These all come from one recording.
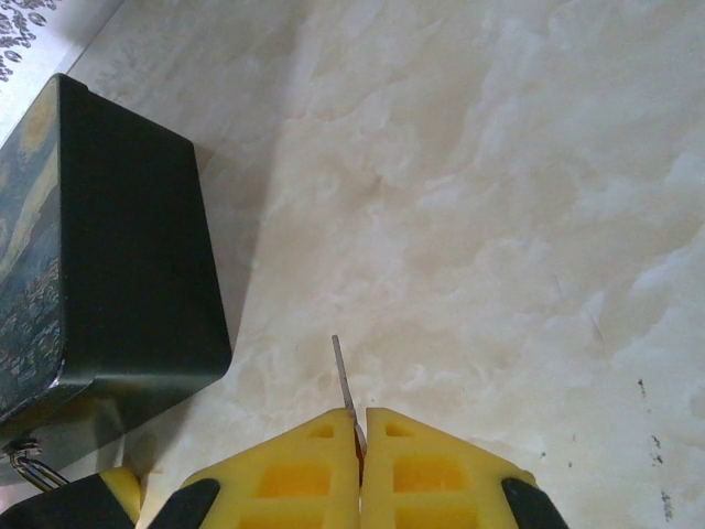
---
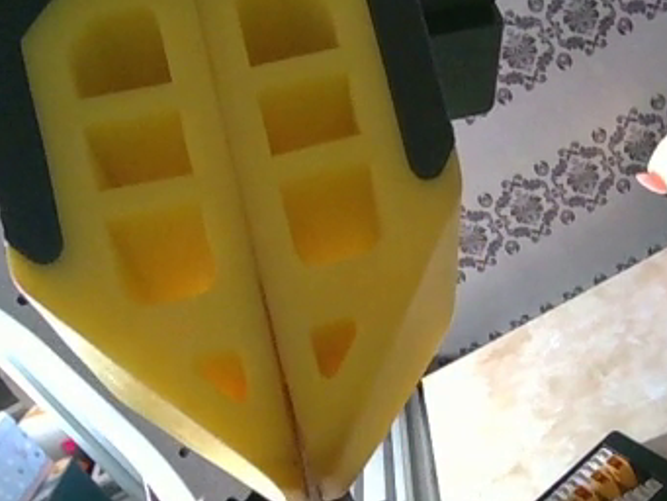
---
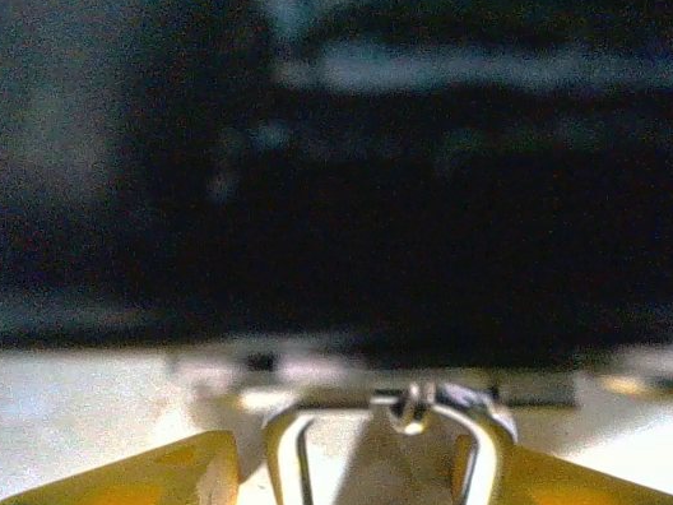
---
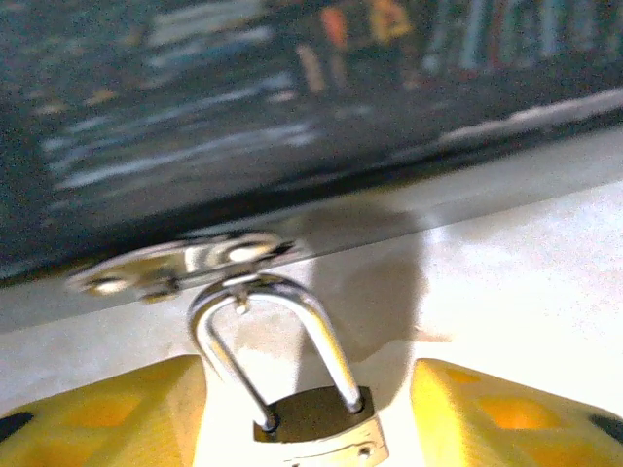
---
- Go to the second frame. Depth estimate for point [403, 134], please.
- Approximately 0.090 m.
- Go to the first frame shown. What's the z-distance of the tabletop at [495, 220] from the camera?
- Maybe 0.166 m.
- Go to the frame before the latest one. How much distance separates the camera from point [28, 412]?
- Its depth is about 0.097 m.
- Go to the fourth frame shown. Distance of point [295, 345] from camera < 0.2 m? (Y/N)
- Y.
